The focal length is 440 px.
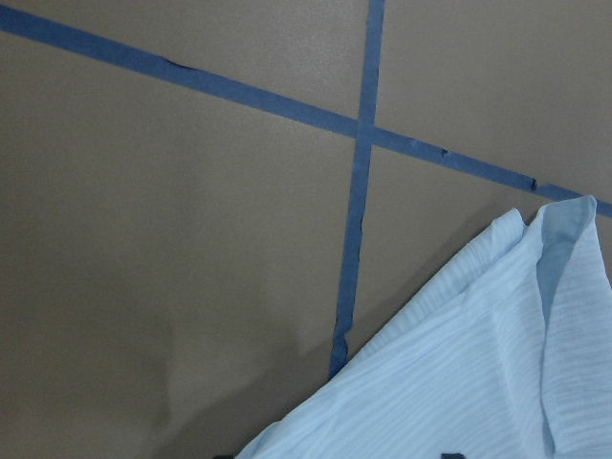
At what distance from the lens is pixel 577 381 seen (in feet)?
0.83

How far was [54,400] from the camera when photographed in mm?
156

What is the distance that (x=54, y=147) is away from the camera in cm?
16.4

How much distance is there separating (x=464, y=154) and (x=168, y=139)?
16.1 centimetres

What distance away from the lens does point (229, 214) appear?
0.19 m

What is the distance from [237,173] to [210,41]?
2.34 inches

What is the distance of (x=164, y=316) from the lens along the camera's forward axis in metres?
0.17

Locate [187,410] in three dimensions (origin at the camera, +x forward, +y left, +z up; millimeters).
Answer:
(173, 46, -69)

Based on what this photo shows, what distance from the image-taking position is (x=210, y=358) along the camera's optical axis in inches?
7.02

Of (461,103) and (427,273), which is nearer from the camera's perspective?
(427,273)

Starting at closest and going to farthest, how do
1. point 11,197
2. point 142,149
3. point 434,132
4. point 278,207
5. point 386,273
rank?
1. point 11,197
2. point 142,149
3. point 278,207
4. point 386,273
5. point 434,132

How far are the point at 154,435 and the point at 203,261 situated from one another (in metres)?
0.07

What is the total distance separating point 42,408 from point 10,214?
69 mm

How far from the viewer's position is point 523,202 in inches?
10.48

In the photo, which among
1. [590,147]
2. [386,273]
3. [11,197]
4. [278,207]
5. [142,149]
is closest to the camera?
[11,197]

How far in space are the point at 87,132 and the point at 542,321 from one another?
0.25 meters

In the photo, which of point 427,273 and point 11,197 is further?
point 427,273

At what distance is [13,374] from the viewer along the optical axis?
152 mm

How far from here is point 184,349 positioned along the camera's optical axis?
0.17 meters

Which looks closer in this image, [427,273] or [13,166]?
[13,166]

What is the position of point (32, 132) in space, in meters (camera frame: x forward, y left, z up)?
(0.162, 0.100, 0.036)

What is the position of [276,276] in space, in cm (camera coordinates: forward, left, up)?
(19.4, 1.3, -2.0)

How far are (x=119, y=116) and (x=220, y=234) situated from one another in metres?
0.06
